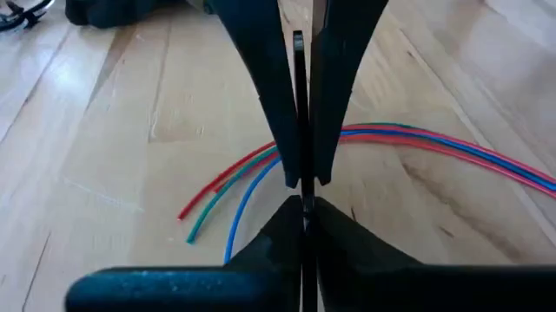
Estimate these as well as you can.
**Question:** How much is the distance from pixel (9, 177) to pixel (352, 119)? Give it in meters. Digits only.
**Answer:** 0.201

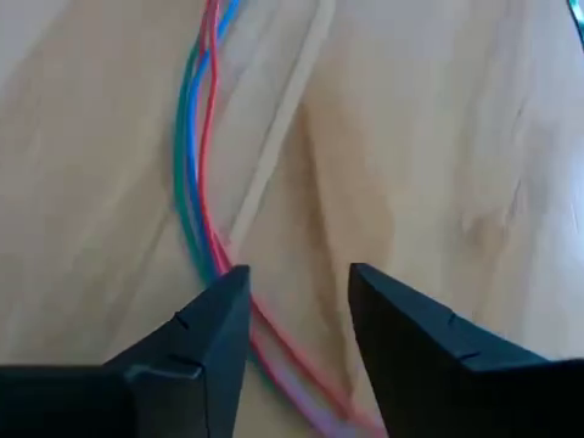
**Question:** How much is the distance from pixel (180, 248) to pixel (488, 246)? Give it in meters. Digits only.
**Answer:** 0.105

